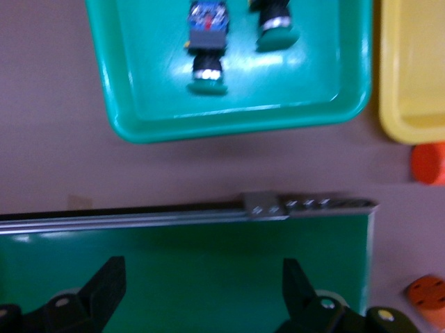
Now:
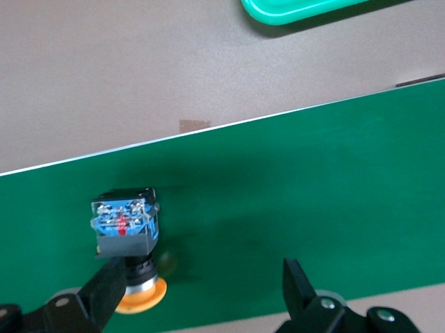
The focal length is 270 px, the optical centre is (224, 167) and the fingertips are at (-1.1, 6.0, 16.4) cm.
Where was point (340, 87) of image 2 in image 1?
[201, 190]
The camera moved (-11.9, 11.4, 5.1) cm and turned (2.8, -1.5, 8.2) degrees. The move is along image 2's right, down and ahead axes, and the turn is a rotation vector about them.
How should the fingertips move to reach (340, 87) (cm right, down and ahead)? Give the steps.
In image 1: (201, 190)
Lens distortion: small
With the camera's turn undone = (201, 190) rotated by (-2.8, 1.5, -8.2) degrees = (212, 206)
Shift in x = 212 - 340 = -128 px
Pixels from centre = 212 - 224 = -12 px
Depth = (focal length * move right - pixels from centre * move ahead) / shift = (270 * (-11.9) - (-12) * 5.1) / (-128) = (-3213 - (-61.2)) / (-128) = -3151.8 / (-128) = 24.6 cm
Right of the camera ~ 10.7 cm
Down from the camera ~ -7.4 cm
Offset = (right, down, depth) - fingertips = (10.7, -7.4, 24.6) - (-1.1, 6.0, 16.4) = (11.8, -13.4, 8.2) cm
Between the fingers? no
